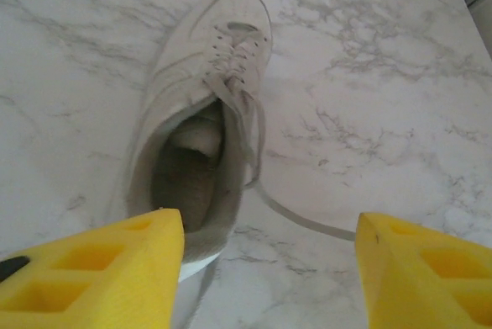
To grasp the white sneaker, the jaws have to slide left.
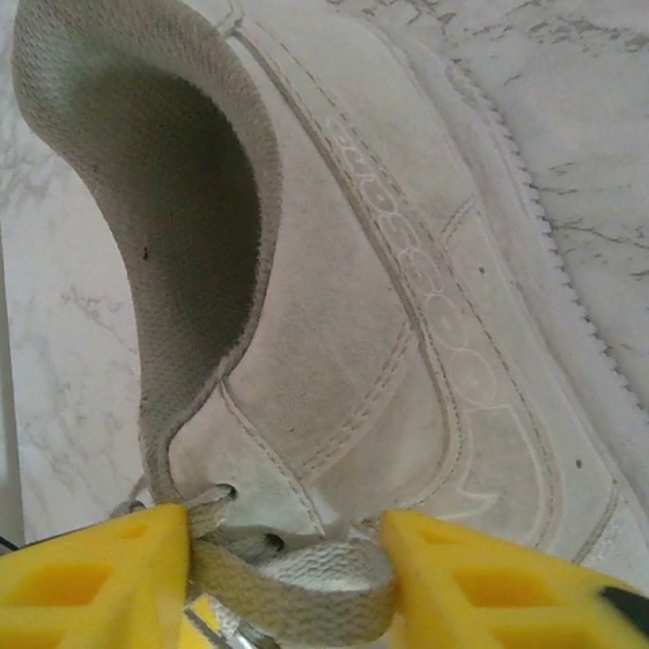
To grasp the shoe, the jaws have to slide right.
